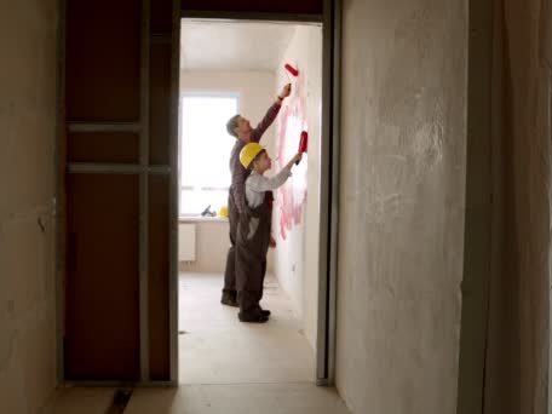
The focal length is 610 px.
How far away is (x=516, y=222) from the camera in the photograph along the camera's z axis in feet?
4.50

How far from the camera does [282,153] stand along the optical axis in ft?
20.5

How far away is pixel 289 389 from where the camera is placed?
341 centimetres

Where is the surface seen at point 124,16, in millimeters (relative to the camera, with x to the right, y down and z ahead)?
(-828, -1040, 3365)

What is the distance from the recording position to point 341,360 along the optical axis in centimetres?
329

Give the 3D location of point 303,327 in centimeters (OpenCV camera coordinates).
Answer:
(21, 93, 472)

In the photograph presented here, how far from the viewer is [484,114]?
1.48m

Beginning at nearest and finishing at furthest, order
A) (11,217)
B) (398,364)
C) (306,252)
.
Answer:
1. (398,364)
2. (11,217)
3. (306,252)

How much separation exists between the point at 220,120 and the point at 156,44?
14.3 feet

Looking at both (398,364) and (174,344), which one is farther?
(174,344)

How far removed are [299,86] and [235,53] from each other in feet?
5.62

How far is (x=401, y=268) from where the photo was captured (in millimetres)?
2092

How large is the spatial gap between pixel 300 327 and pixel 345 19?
2468 millimetres

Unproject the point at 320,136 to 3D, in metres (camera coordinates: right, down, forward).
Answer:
(0.25, -0.40, 3.47)

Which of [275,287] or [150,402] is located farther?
[275,287]

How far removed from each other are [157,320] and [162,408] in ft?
1.74

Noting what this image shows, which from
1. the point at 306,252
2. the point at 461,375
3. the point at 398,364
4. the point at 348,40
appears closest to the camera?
the point at 461,375

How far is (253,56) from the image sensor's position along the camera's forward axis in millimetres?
6713

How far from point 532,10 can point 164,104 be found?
2.42 m

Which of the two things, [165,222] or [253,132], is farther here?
[253,132]

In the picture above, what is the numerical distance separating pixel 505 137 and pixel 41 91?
240 cm

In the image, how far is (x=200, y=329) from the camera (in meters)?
4.64

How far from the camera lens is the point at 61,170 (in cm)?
336
